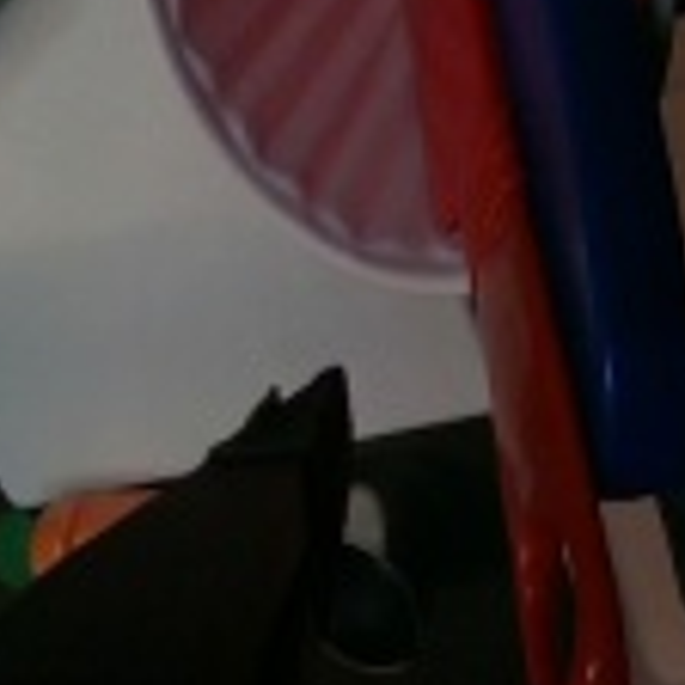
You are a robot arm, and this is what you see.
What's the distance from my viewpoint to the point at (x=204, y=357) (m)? 0.382 m.
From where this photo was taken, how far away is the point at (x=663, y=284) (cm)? 11.7 cm.
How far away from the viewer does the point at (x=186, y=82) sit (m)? 0.188 m.
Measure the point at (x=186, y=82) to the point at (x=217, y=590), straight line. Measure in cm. 11.5 cm.
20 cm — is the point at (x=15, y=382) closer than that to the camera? No.
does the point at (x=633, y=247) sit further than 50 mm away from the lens Yes.
